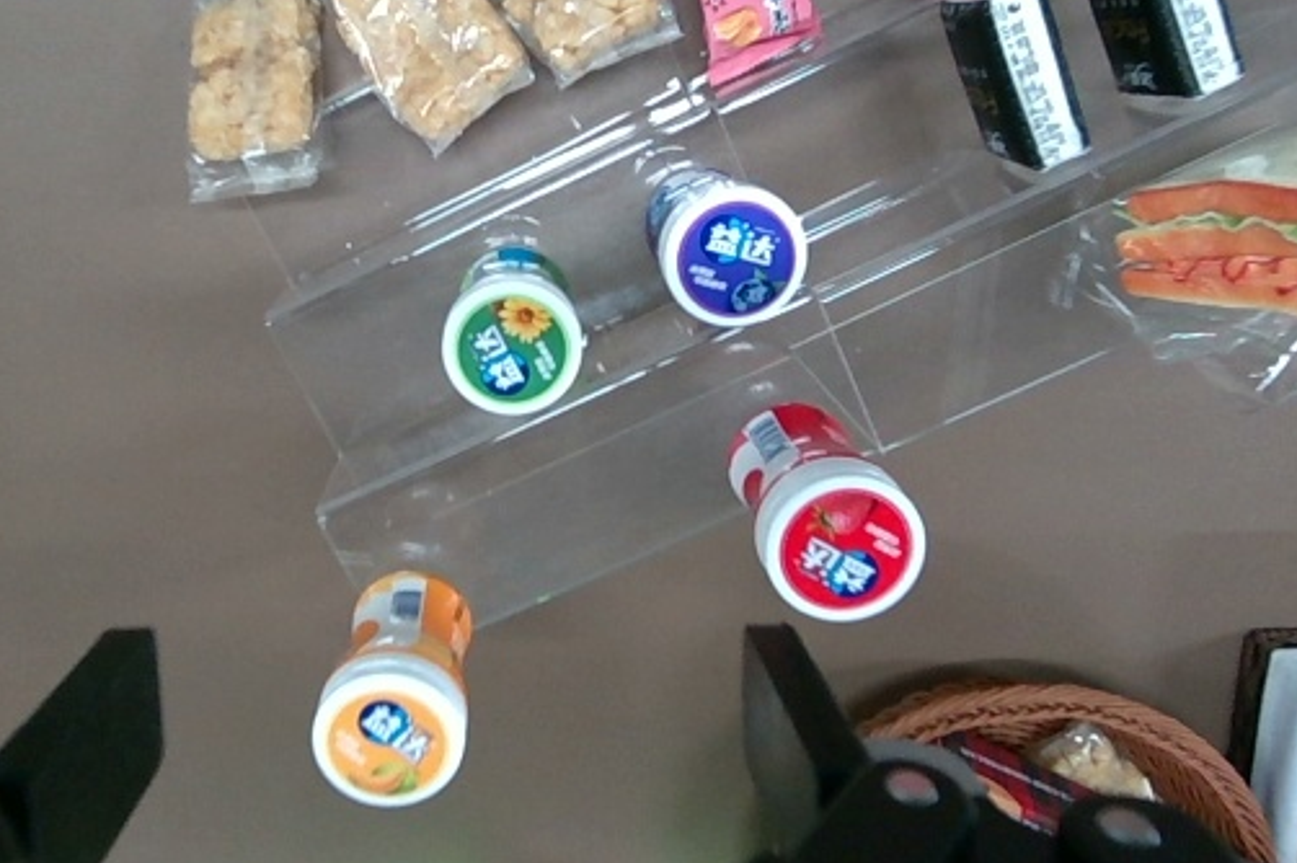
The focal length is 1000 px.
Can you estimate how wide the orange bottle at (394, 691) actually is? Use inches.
2.0
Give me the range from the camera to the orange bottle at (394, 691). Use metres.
0.347
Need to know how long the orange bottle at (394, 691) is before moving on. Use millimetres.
91
